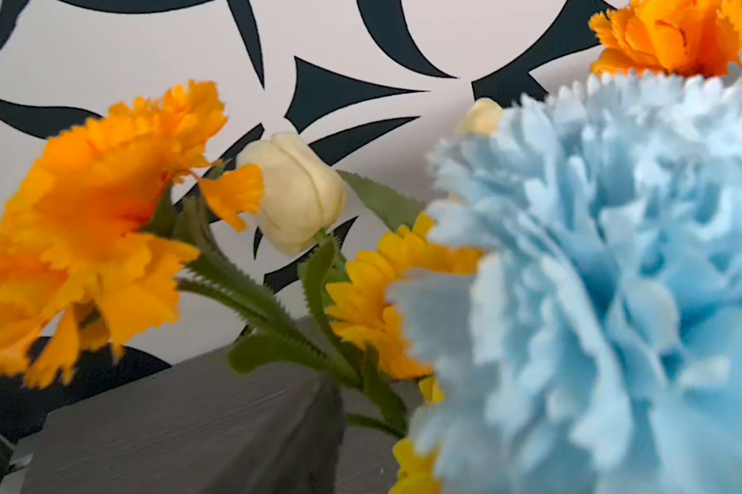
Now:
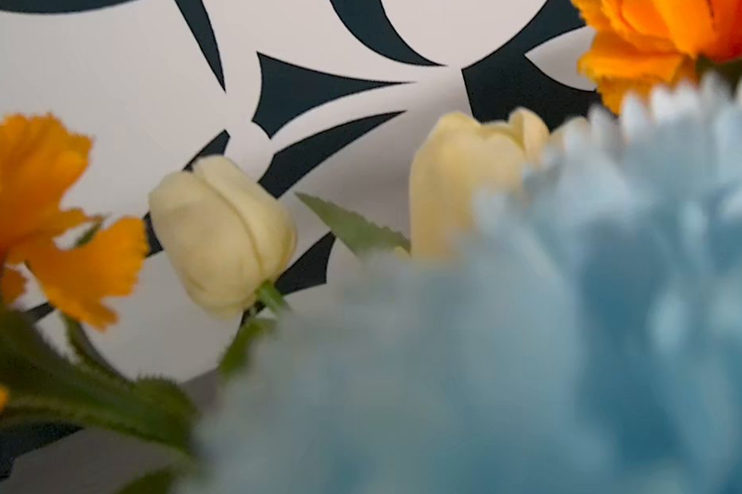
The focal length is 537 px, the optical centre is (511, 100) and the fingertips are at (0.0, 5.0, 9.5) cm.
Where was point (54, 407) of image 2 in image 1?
[200, 280]
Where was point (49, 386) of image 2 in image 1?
[201, 265]
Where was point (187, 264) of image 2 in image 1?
[268, 208]
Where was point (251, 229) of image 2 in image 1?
[316, 186]
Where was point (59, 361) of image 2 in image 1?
[211, 248]
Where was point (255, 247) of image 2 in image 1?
[318, 199]
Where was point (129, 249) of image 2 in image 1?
[253, 184]
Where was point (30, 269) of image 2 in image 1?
[200, 184]
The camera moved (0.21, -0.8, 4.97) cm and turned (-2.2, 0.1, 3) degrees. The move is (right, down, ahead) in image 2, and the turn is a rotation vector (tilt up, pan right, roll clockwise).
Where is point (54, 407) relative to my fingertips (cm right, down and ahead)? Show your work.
Match in image 1: (200, 280)
Lens distortion: small
With the camera's turn undone = (200, 280) rotated by (2.2, -0.1, -3) degrees = (212, 273)
Parallax in x = 212 − 54 = 158 px
Pixels from centre = 212 − 511 = -299 px
Depth = (focal length × move right − pixels from centre × move ahead) ÷ parallax = (537 × 0.21 − (-299) × 4.97) ÷ 158 = (112.77 − (-1486.03)) ÷ 158 = 1598.8 ÷ 158 = 10.1 cm
Right of the camera ≈ -8.6 cm
Down from the camera ≈ 5.4 cm
From the fingertips = (right, down, depth) − fingertips = (-8.6, 5.4, 10.1) − (0.0, 5.0, 9.5) = (-8.6, 0.4, 0.6) cm
Would the fingertips close on that exact spot? no
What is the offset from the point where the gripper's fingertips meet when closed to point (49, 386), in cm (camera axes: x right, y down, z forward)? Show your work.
Match in image 1: (201, 265)
Lens distortion: small
With the camera's turn undone = (201, 265) rotated by (2.2, -0.1, -3) degrees = (212, 259)
Parallax in x = 212 − 49 = 163 px
Pixels from centre = 212 − 511 = -299 px
Depth = (focal length × move right − pixels from centre × move ahead) ÷ parallax = (537 × 0.21 − (-299) × 4.97) ÷ 163 = (112.77 − (-1486.03)) ÷ 163 = 1598.8 ÷ 163 = 9.8 cm
Right of the camera ≈ -8.5 cm
Down from the camera ≈ 4.9 cm
From the fingertips = (right, down, depth) − fingertips = (-8.5, 4.9, 9.8) − (0.0, 5.0, 9.5) = (-8.5, -0.1, 0.3) cm
Would the fingertips close on that exact spot? no
